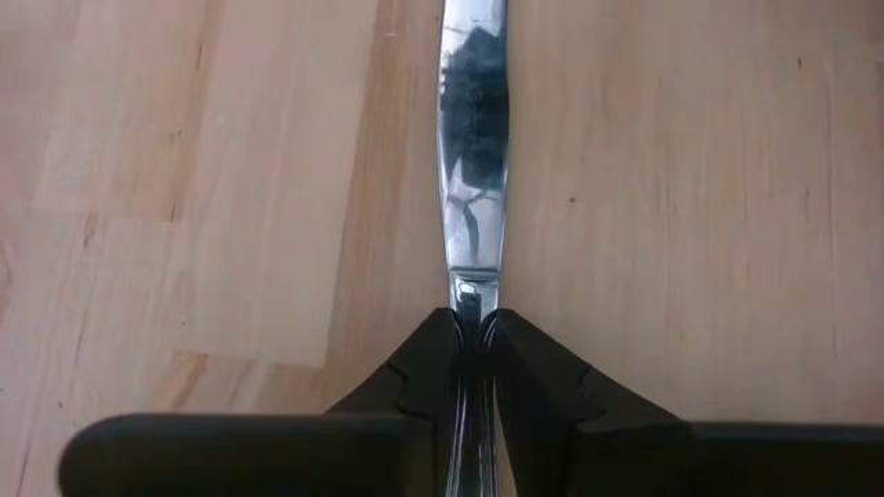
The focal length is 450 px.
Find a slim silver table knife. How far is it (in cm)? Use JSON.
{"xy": [474, 89], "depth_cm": 11.0}
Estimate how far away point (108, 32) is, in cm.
12.8
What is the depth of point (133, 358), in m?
0.11
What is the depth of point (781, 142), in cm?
10.8
